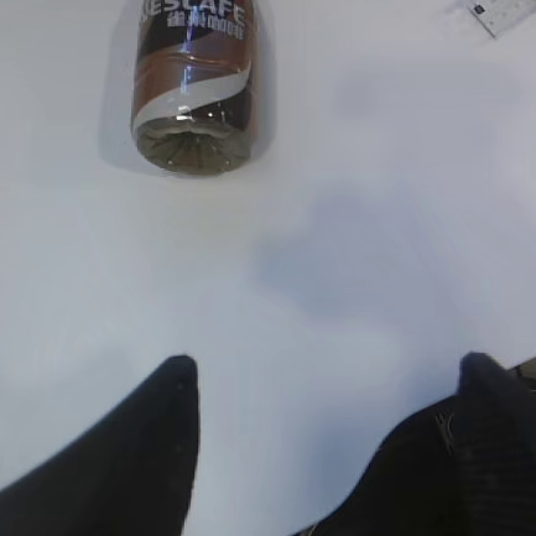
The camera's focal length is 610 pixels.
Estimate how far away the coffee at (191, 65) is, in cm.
27.3
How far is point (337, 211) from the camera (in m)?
0.321
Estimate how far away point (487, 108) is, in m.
0.345
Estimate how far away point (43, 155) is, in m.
0.313
